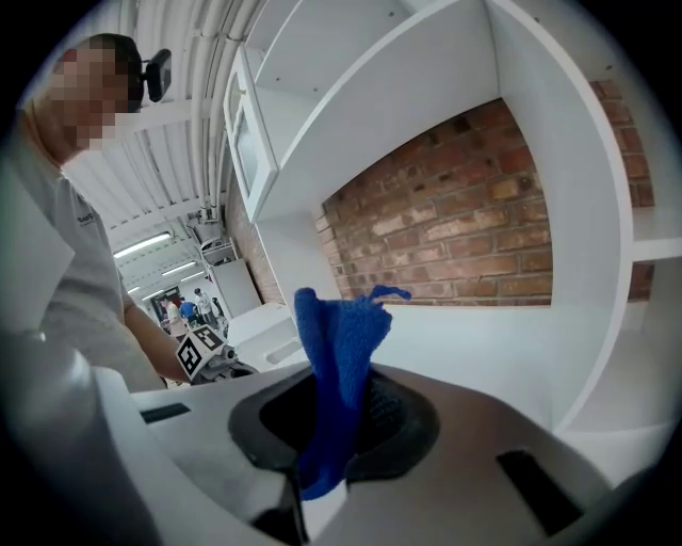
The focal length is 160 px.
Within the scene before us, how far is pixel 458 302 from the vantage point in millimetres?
407

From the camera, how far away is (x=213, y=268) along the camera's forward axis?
188.6cm

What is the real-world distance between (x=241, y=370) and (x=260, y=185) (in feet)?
1.365

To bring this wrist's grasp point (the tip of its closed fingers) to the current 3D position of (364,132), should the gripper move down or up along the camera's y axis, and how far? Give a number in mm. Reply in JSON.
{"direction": "up", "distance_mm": 320}

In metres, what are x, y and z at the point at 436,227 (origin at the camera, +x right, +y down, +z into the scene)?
(0.259, -0.132, 0.390)

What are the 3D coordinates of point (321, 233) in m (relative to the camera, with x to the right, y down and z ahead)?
(-0.097, -0.211, 0.764)

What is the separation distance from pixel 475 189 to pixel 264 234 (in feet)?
2.091

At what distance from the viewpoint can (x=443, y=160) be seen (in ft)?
1.002

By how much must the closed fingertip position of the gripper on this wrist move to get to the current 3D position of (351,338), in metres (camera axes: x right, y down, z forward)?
(0.012, -0.019, -0.022)

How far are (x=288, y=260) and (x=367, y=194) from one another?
1.204ft

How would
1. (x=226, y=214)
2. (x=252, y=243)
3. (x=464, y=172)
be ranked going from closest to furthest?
1. (x=464, y=172)
2. (x=252, y=243)
3. (x=226, y=214)

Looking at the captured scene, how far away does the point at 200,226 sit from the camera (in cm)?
250.1

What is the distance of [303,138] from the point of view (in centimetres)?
21.0

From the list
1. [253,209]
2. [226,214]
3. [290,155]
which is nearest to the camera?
[290,155]

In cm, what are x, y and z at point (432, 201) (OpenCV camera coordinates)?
(24.1, -20.0, 37.0)

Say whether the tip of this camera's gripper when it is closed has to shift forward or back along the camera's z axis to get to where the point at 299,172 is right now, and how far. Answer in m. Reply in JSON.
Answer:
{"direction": "forward", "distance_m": 0.211}

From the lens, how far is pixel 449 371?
271 mm

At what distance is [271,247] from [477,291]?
0.663 metres

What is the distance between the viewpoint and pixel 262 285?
6.752ft

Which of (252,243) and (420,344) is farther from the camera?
(252,243)

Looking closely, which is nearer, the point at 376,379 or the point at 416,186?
the point at 376,379

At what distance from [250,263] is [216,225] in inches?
64.58

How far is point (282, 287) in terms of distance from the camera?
560mm

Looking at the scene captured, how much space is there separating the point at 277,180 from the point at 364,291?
1.735ft

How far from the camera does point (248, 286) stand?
218.4 centimetres

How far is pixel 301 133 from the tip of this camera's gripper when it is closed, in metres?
0.307

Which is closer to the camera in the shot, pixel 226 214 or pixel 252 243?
pixel 252 243
